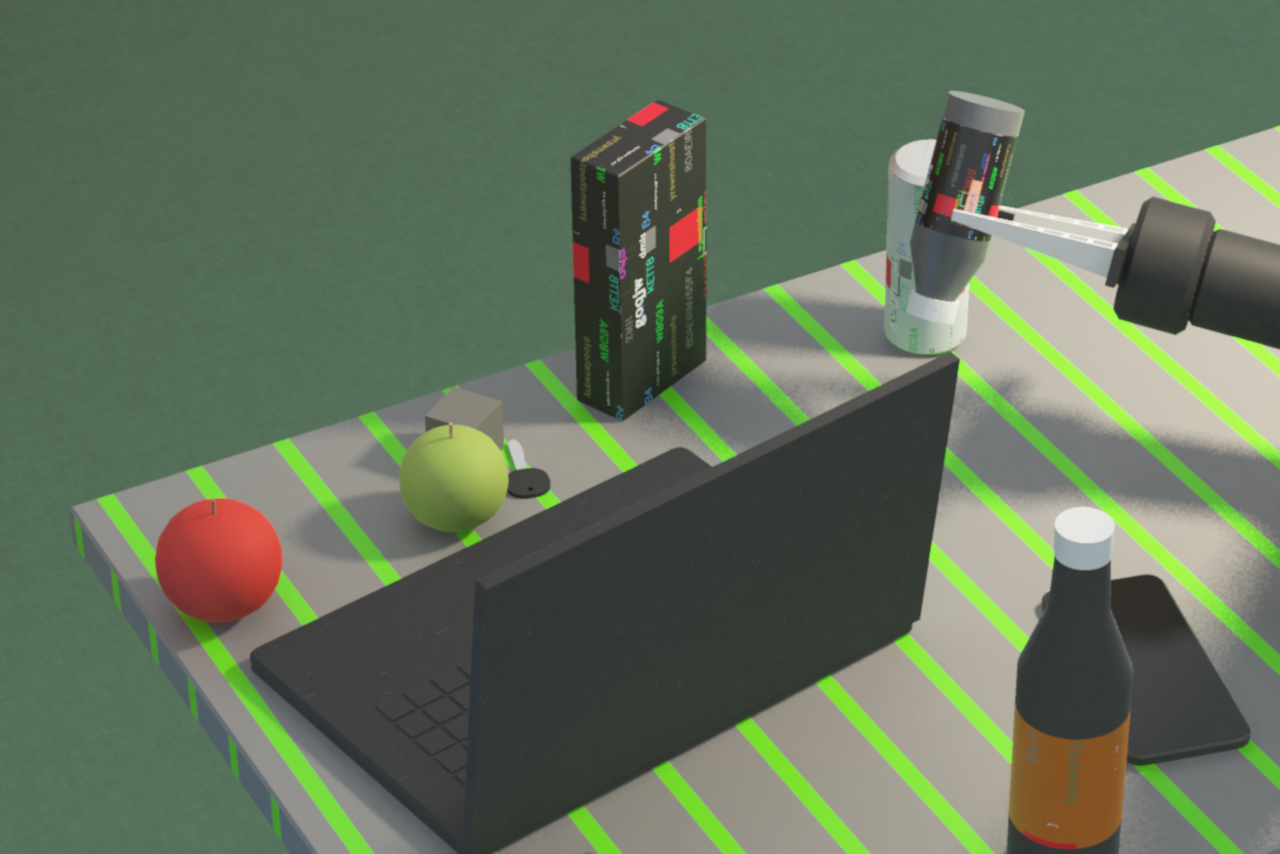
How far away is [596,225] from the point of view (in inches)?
92.47

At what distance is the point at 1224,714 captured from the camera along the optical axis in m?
2.17

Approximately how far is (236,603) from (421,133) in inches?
91.93

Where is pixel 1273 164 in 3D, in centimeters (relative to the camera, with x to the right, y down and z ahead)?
(43.5, -18.0, 265.8)

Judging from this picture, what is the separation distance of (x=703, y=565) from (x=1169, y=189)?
0.69 metres

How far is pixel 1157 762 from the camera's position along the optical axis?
2149 millimetres

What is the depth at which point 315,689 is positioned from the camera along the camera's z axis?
2194 mm

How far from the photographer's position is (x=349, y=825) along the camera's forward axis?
83.39 inches

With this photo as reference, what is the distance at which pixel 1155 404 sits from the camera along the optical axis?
2.43m

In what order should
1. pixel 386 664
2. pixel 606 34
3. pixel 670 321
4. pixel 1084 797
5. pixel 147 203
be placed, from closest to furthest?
pixel 1084 797
pixel 386 664
pixel 670 321
pixel 147 203
pixel 606 34

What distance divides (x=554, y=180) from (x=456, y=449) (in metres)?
2.16

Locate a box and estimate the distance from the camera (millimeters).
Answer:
[639, 258], 2367 millimeters

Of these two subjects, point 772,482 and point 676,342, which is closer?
point 772,482

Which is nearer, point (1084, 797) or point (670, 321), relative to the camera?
point (1084, 797)

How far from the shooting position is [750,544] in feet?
6.84

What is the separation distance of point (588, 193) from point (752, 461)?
350 millimetres

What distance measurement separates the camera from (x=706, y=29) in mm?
4712

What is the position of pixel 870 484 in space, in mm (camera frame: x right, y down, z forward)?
(127, 32, 2128)

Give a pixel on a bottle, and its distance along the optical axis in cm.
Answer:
(964,187), 231.7 cm
